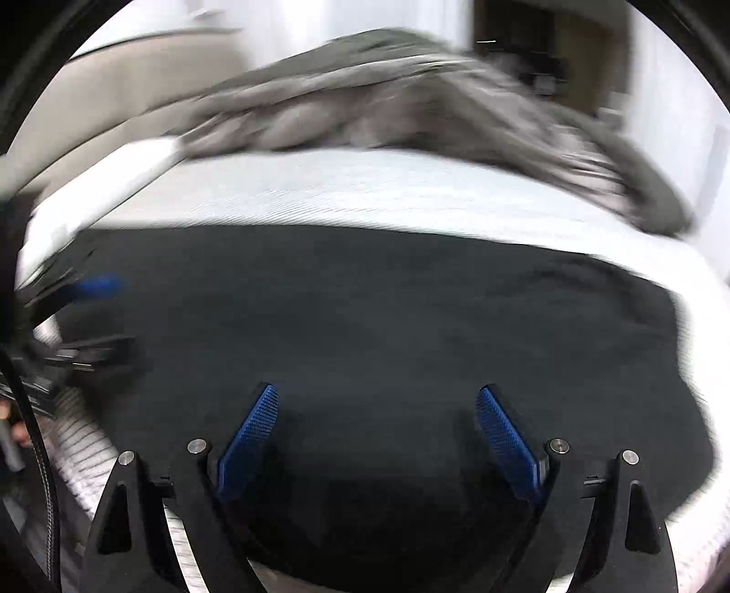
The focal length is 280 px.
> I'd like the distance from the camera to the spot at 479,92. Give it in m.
0.418 meters
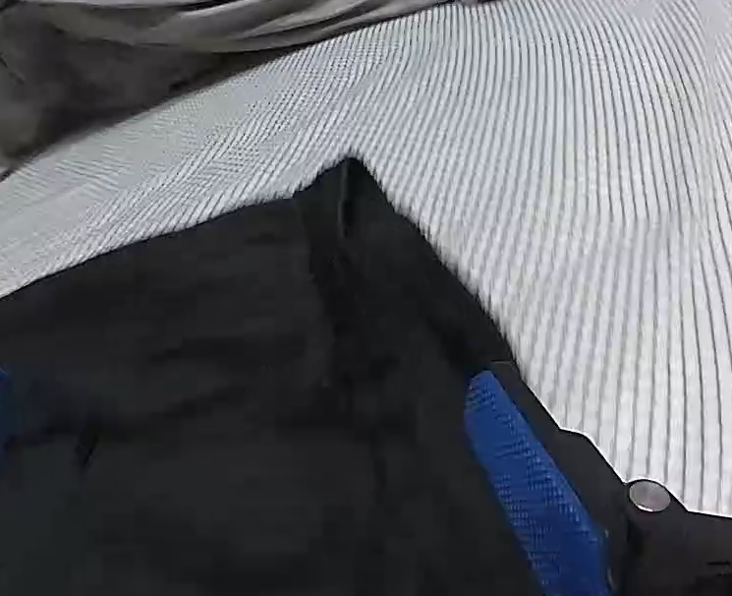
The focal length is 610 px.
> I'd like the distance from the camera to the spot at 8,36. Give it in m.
0.572 meters
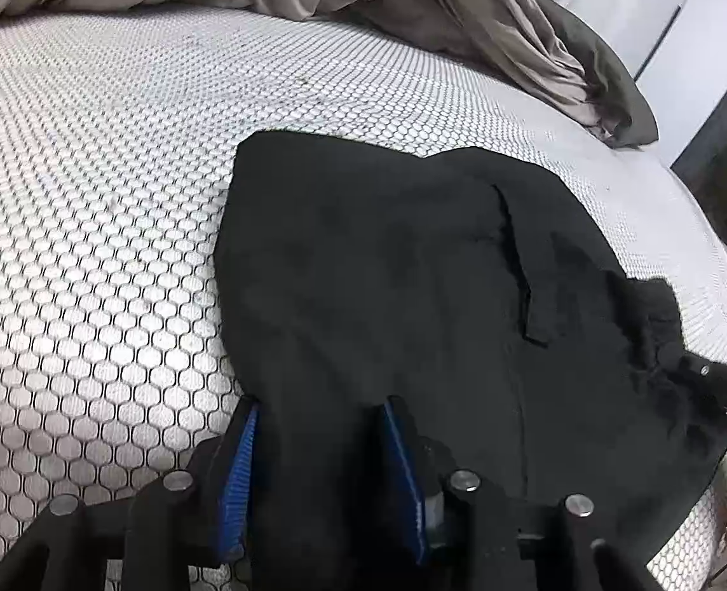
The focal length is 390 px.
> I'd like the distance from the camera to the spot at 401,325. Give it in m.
0.147 meters
